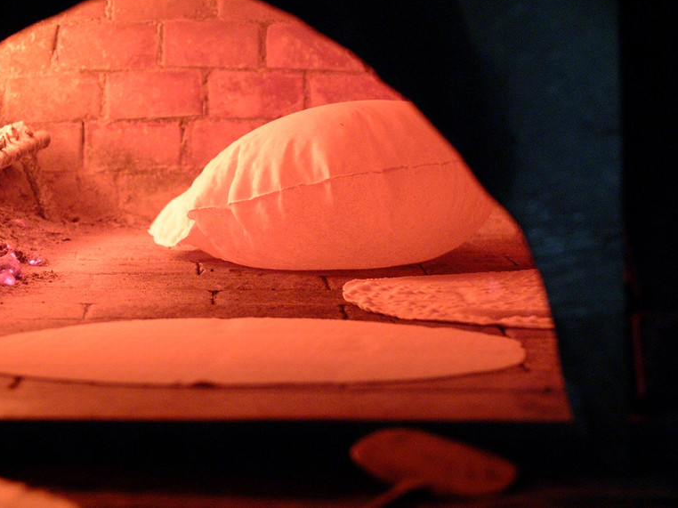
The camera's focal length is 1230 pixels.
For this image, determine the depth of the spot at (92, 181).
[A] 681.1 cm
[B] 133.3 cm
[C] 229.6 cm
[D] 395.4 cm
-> [B]
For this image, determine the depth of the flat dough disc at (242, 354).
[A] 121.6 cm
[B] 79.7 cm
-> [B]
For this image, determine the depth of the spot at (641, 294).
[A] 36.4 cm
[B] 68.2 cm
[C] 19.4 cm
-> [B]
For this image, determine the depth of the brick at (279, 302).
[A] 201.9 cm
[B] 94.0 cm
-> [B]
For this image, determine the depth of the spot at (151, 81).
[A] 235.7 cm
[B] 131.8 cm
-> [B]
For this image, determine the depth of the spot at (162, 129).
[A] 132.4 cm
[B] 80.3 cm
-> [A]
